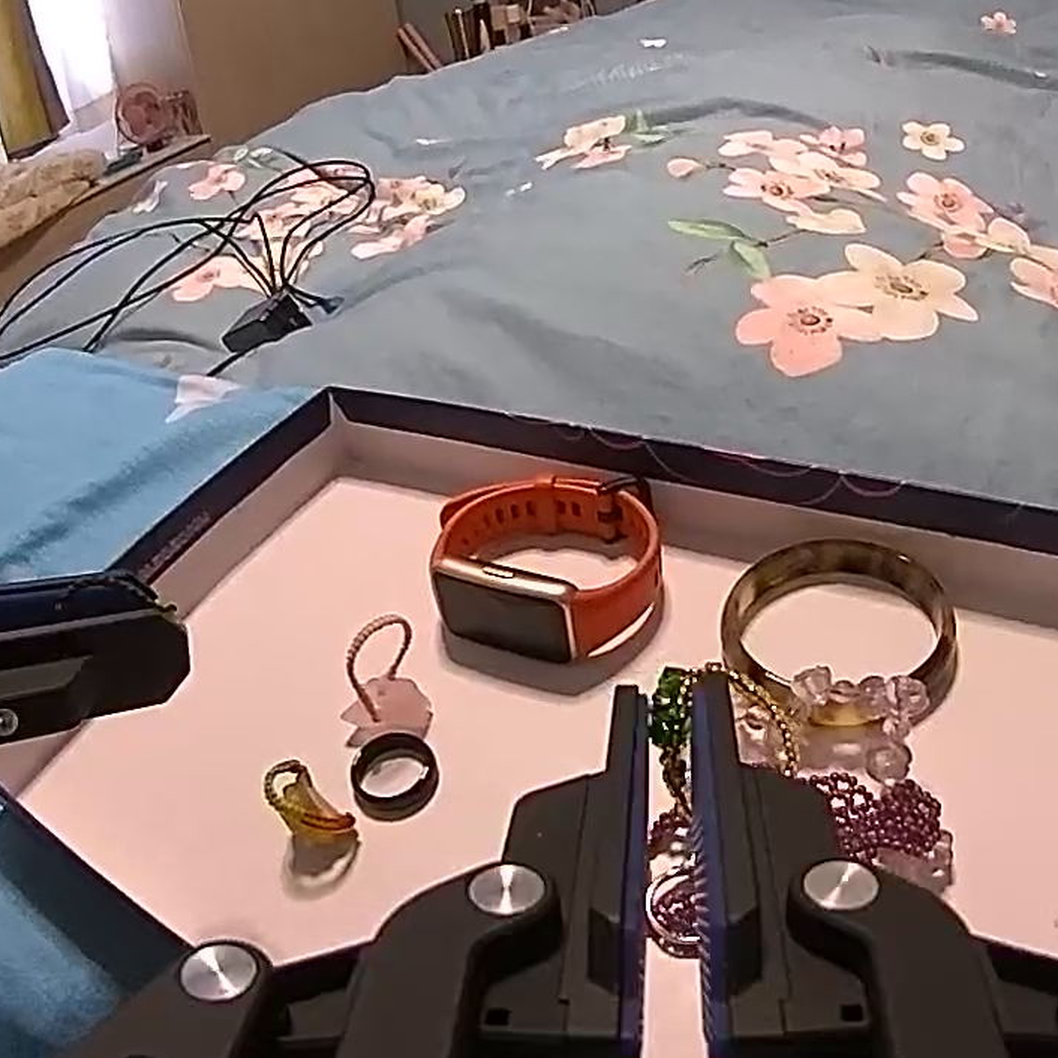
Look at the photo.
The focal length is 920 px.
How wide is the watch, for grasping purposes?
62 millimeters
